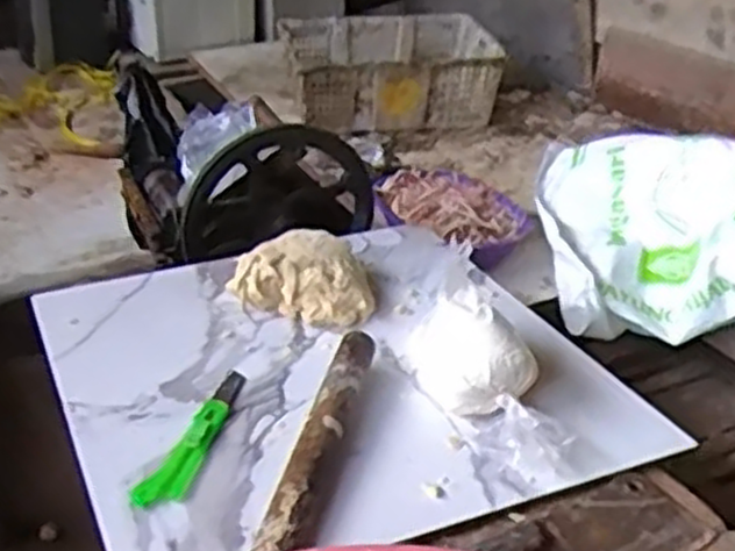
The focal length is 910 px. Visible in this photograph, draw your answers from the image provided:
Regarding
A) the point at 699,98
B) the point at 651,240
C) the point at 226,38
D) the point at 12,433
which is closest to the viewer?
the point at 651,240

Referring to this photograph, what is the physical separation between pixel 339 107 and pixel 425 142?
0.657 feet

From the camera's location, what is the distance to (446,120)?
80.01 inches

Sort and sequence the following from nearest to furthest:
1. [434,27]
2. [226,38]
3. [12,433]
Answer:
1. [12,433]
2. [434,27]
3. [226,38]

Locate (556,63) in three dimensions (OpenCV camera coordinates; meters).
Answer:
(0.498, -0.562, 2.449)

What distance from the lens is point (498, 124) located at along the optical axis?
2.09 meters

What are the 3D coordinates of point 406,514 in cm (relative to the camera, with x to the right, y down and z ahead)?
(3.0, 18.5, 70.5)

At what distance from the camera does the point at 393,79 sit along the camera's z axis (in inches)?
76.74

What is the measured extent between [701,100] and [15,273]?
4.719 ft

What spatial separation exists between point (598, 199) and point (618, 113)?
733mm

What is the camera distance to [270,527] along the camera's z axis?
25.92 inches

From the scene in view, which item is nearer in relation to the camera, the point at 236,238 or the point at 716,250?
the point at 236,238

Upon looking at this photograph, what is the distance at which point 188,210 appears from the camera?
3.699 feet

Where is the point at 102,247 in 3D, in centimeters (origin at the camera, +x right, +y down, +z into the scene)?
(-47.0, -5.1, 158.6)

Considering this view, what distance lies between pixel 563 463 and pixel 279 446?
0.24m

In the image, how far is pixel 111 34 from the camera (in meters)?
2.57

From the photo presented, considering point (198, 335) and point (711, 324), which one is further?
point (711, 324)

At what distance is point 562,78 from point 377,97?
765 mm

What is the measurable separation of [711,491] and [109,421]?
92.0 centimetres

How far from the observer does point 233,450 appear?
0.77 m

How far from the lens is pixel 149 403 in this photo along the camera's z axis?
2.687 ft

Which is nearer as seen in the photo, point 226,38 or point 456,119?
point 456,119

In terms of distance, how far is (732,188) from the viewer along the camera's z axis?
1.38m
